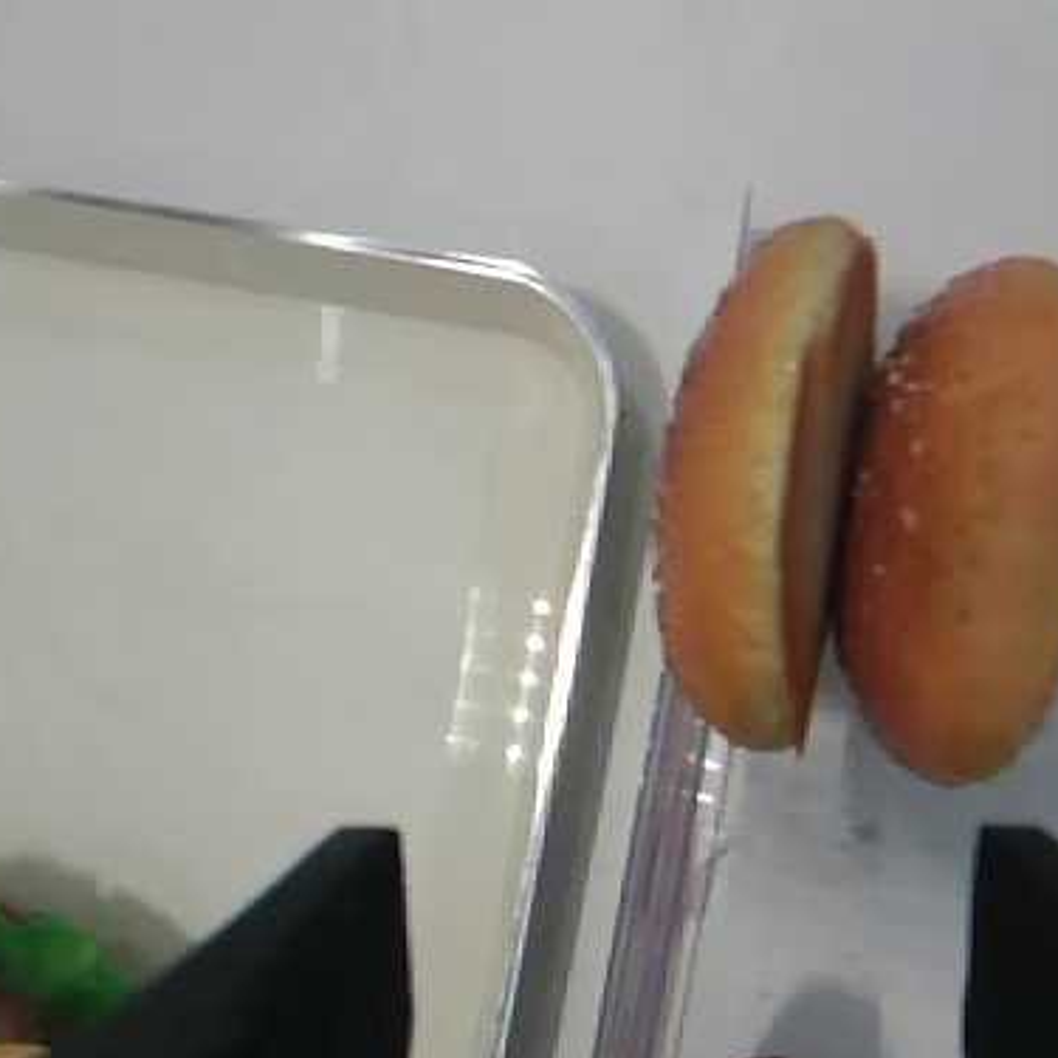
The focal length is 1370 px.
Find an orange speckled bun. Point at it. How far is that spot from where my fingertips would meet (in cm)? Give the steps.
Where the fingertips would meet: pixel (686, 916), depth: about 12.2 cm
Orange speckled bun: pixel (994, 430), depth: about 20.5 cm
Ahead = object depth - fingertip depth = 20.5 - 12.2 = 8.3 cm
Right of the fingertips: about 4.6 cm
Down from the fingertips: about -5.6 cm
Distance = sqrt(ahead^2 + right^2 + down^2) = sqrt(8.3^2 + 4.6^2 + (-5.6)^2) = 11.0 cm
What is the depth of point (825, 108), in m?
0.303
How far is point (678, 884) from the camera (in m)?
0.302
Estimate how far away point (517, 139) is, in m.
0.310
